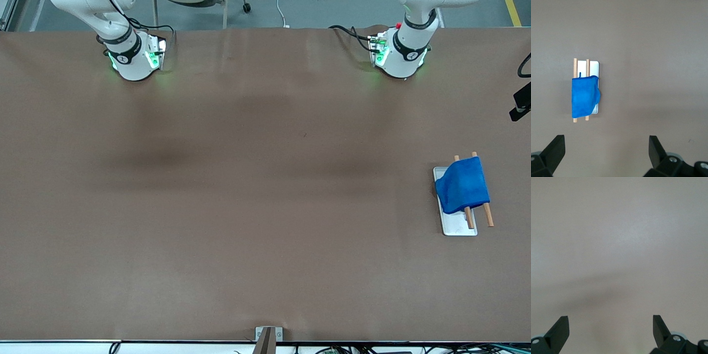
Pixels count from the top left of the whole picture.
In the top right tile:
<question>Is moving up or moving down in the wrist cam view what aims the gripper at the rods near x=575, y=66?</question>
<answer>Up.</answer>
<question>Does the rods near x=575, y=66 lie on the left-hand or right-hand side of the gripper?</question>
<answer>Left.</answer>
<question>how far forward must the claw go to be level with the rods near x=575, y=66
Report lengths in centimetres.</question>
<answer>37.7 cm.</answer>
